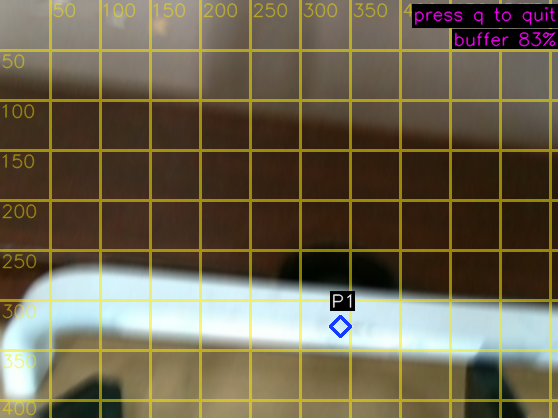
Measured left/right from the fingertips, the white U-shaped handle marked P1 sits 1.3 centimeters to the right.
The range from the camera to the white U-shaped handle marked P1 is 13.3 centimeters.
